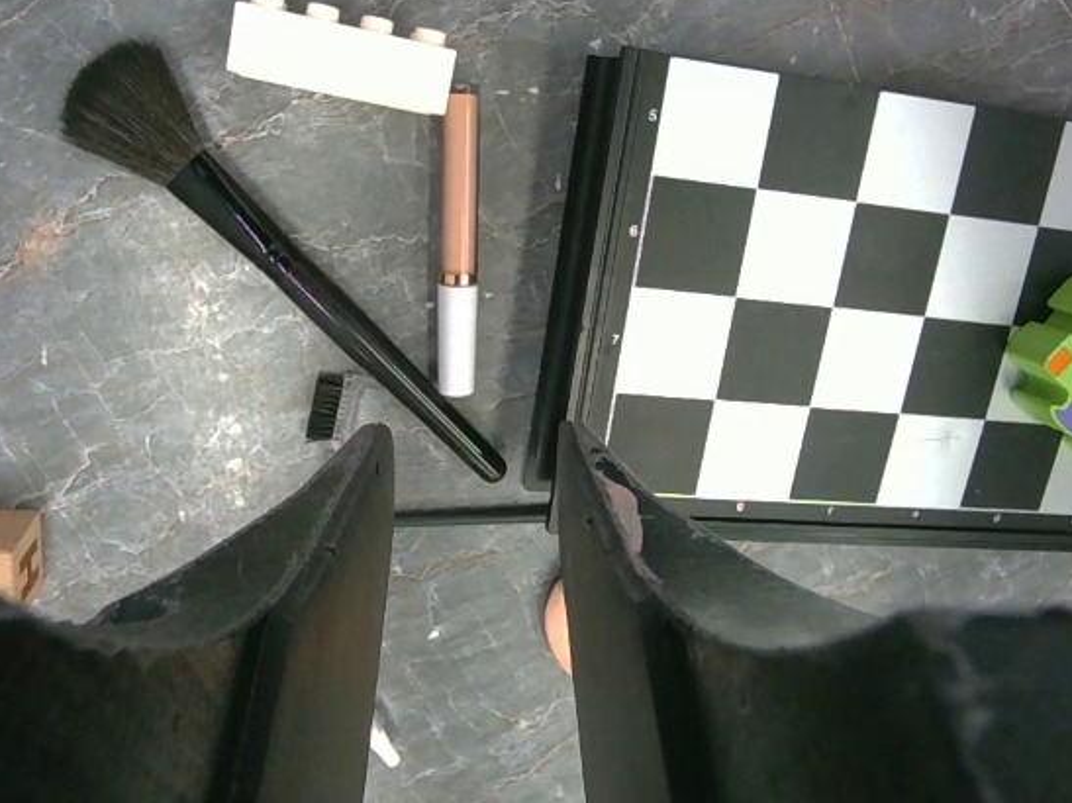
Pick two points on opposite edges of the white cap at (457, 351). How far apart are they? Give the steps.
True span ≈ 3.8 cm
Edges: (457, 286), (457, 396)
Span in pixels = 396 - 286 = 110 px
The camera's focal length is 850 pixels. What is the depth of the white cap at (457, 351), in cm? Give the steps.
Depth = focal length · true span / span in pixels = 850 · 3.8 / 110 = 29.4 cm
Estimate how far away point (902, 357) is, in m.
0.292
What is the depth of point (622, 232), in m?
0.264
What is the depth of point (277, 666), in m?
0.062
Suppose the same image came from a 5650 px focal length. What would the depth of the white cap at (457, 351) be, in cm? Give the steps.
Depth = focal length · true span / span in pixels = 5650 · 3.8 / 110 = 195.2 cm
